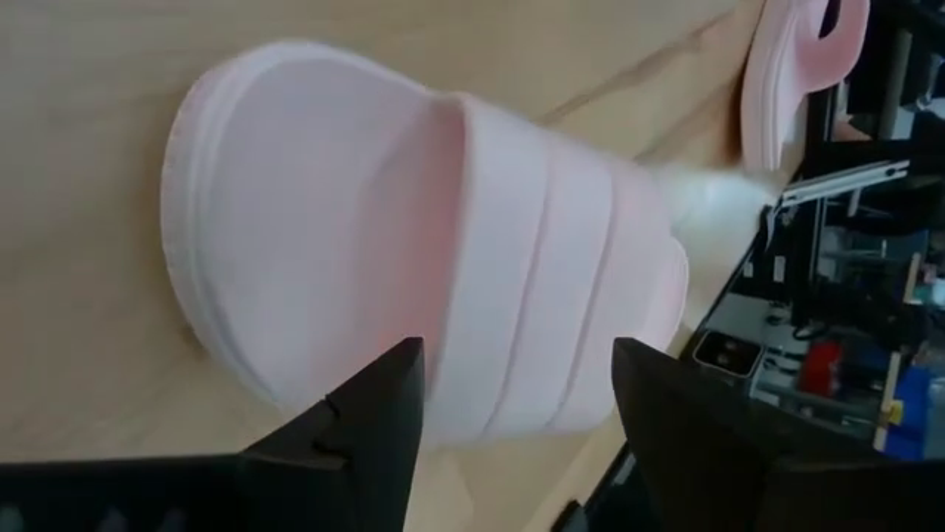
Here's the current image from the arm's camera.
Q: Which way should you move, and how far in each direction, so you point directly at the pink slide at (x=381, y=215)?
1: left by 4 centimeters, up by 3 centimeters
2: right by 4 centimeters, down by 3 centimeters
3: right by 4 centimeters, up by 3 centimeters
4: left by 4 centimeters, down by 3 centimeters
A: 1: left by 4 centimeters, up by 3 centimeters
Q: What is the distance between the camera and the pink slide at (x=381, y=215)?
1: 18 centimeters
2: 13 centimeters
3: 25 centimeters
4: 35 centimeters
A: 2: 13 centimeters
